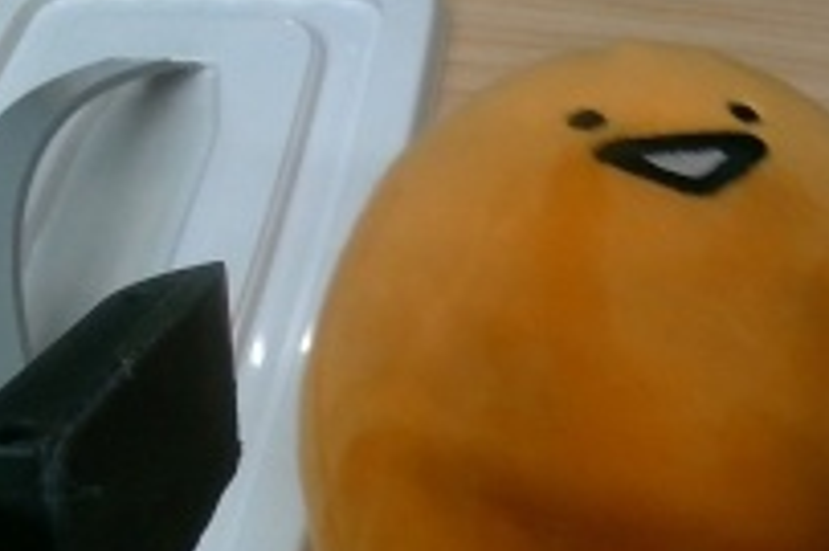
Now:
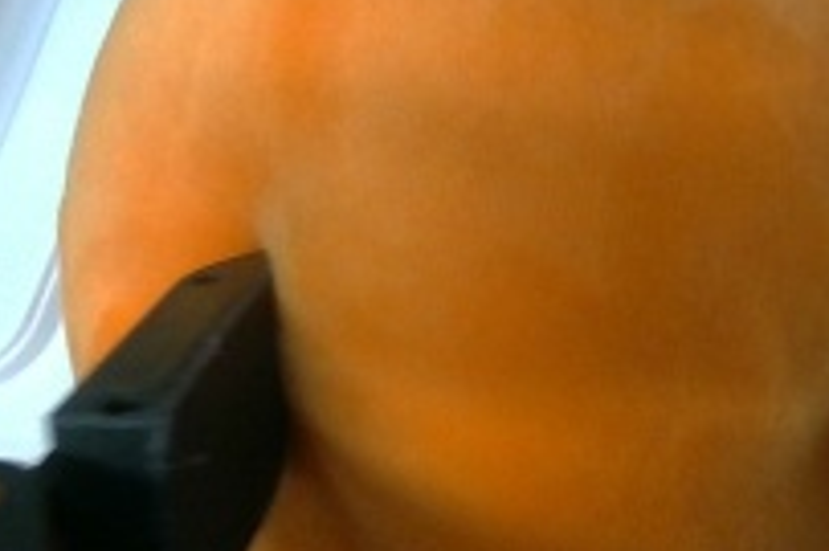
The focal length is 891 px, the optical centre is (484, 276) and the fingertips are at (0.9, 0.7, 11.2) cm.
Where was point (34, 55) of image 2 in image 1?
[171, 250]
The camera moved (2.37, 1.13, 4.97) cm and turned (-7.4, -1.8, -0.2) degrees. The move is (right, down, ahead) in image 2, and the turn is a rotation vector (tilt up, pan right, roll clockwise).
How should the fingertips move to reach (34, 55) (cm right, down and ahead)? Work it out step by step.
Same point in image 1: (171, 250)
Lens distortion: small
Corrected for the turn = (171, 250) rotated by (7.4, 1.8, 0.2) degrees = (199, 134)
Shift in x = 199 - 34 = 165 px
Pixels from centre = 199 - 484 = -285 px
Depth = (focal length * move right - pixels from centre * move ahead) / shift = (891 * 2.37 - (-285) * 4.97) / 165 = (2111.67 - (-1416.45)) / 165 = 3528.12 / 165 = 21.4 cm
Right of the camera = (x - centre x) * depth / focal length = (34 - 484) * 21.4 / 891 = -10.8 cm
Down from the camera = (y - centre y) * depth / focal length = (55 - 276) * 21.4 / 891 = -5.3 cm
Offset = (right, down, depth) - fingertips = (-10.8, -5.3, 21.4) - (0.9, 0.7, 11.2) = (-11.7, -6.0, 10.2) cm
Between the fingers? no
